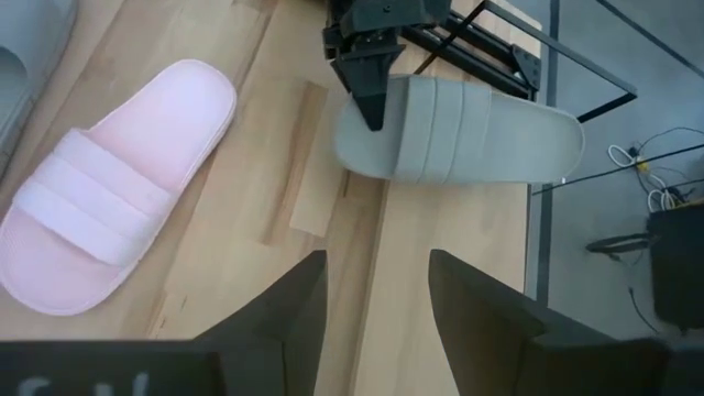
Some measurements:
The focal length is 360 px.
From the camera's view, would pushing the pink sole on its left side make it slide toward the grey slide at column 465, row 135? Yes.
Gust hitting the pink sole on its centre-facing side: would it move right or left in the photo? Left.
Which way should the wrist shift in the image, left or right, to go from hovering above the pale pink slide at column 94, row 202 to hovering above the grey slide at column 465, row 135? Right.
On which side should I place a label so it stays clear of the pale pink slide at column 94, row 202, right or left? Right.
